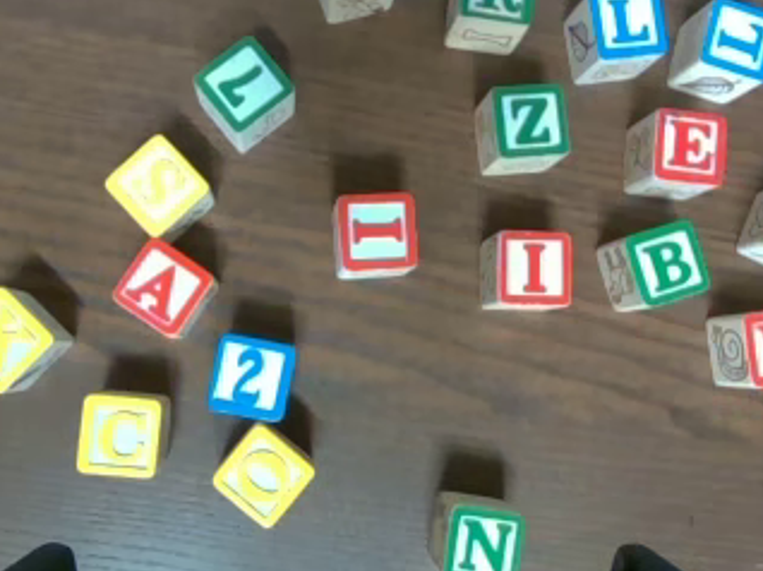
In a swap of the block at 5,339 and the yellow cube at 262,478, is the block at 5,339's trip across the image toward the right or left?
Right
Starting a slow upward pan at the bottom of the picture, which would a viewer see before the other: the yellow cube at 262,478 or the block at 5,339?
The yellow cube
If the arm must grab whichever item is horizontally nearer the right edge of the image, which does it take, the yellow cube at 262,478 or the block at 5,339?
The yellow cube
